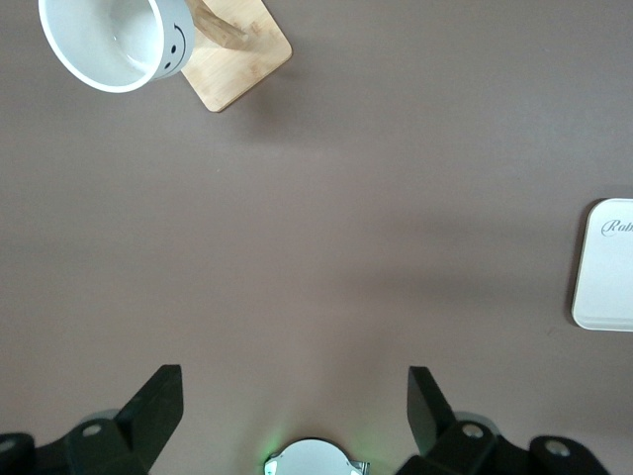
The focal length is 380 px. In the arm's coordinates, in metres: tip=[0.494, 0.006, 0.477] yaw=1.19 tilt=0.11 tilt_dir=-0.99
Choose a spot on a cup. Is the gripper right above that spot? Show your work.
Cup: at (120, 45)
Where the gripper would land: (331, 227)
Offset right in the image ≈ -0.191 m
Offset up in the image ≈ 0.216 m
Image right, in the arm's axes = (cos(yaw), sin(yaw)) = (cos(1.19), sin(1.19)) = (0.372, 0.928)
Image up, in the arm's axes = (-sin(yaw), cos(yaw)) = (-0.928, 0.372)
Move = offset right × image right + offset up × image up = -0.191 × (0.372, 0.928) + 0.216 × (-0.928, 0.372) = (-0.272, -0.097) m
Target = tip + move = (0.494, 0.006) + (-0.272, -0.097) = (0.222, -0.091) m
Length of the move = √((-0.272)² + (-0.097)²) = 0.289 m
Lined up (within 0.02 m)? 0.289 ≥ 0.02, so no
